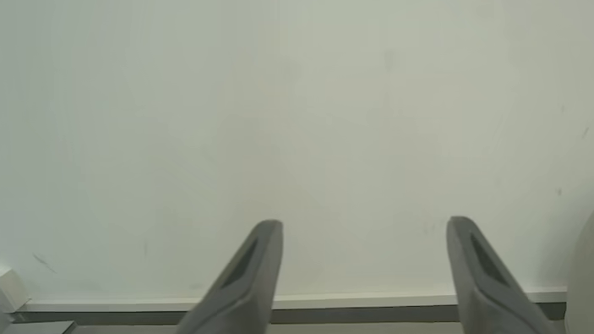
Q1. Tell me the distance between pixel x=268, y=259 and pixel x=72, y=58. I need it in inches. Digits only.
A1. 28.5

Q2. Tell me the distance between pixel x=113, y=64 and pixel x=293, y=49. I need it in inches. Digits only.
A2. 11.2

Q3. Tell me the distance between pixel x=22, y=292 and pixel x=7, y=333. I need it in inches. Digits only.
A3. 3.9

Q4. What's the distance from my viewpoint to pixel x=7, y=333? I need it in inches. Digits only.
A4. 35.0

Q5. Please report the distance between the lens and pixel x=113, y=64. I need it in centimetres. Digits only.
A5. 70.3

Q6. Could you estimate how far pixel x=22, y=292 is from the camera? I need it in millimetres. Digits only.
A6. 967

